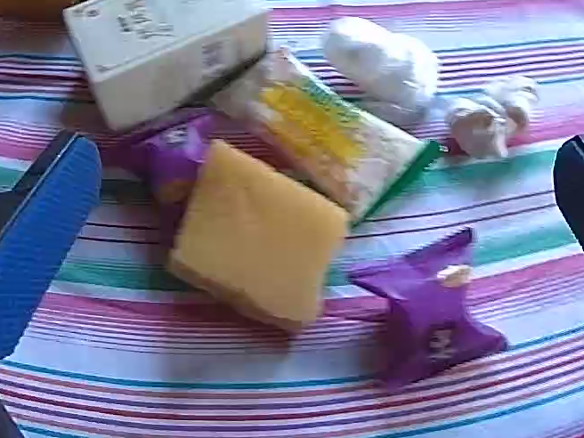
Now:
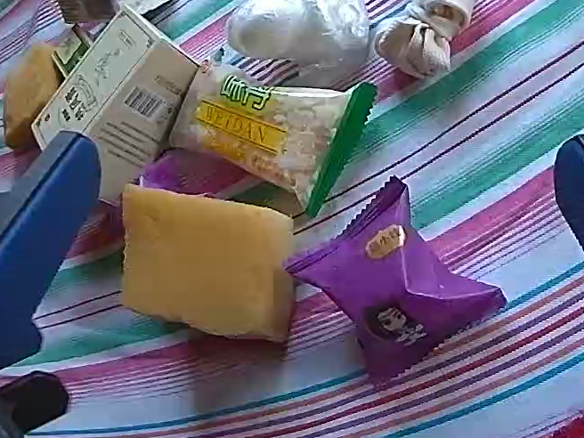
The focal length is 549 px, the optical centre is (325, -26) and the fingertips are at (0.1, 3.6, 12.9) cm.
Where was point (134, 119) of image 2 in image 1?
[193, 66]
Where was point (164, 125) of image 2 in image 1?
[207, 82]
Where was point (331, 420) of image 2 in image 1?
[323, 415]
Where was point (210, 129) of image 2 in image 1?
[277, 114]
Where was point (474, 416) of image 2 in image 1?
[448, 432]
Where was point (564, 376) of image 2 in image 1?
[519, 415]
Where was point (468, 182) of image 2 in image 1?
[487, 250]
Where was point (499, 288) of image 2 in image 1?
[503, 335]
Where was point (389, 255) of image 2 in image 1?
[458, 287]
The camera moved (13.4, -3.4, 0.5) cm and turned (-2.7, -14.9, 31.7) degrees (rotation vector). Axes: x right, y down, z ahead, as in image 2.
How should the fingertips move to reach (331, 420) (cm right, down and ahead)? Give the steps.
In image 1: (323, 415)
Lens distortion: too large to triangulate
Depth by eye ≈ 15.9 cm
Right of the camera ≈ 0.2 cm
Down from the camera ≈ 17.2 cm
Offset = (right, down, depth) − fingertips = (0.2, 17.2, 15.9) − (0.1, 3.6, 12.9) = (0.1, 13.6, 3.0) cm
Would closing now pinch that exact spot? no
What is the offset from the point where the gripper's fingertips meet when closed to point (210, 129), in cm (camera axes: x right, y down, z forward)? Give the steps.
In image 1: (277, 114)
Lens distortion: small
With the camera's turn undone = (277, 114) rotated by (2.7, 14.9, -31.7) degrees = (489, 57)
Disparity in x = 489 − 210 = 279 px
Pixels from centre = 489 − 325 = 164 px
Depth = (focal length × move right − pixels from centre × move ahead) / disparity = (549 × 13.4 − 164 × 0.5) / 279 = (7356.6 − 82) / 279 = 7274.6 / 279 = 26.1 cm
Right of the camera ≈ -5.7 cm
Down from the camera ≈ 7.7 cm
Offset = (right, down, depth) − fingertips = (-5.7, 7.7, 26.1) − (0.1, 3.6, 12.9) = (-5.8, 4.1, 13.2) cm
Would closing now pinch that exact spot? no
